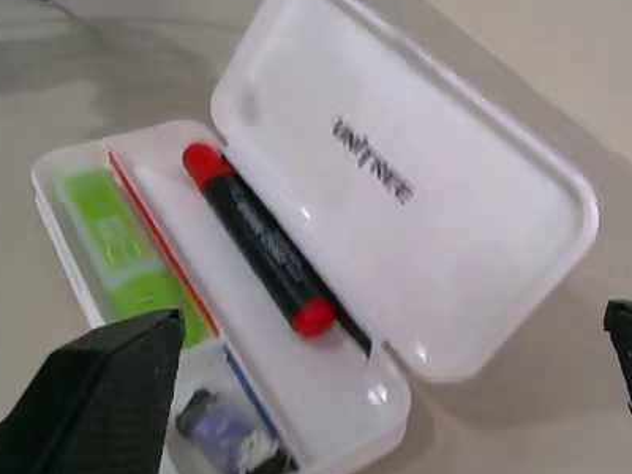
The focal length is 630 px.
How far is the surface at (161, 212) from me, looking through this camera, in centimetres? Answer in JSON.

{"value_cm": 30.3}

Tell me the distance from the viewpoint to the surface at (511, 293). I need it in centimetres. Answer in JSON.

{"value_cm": 20.3}

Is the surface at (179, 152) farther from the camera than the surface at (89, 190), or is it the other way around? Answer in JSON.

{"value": "surface at (179, 152)"}

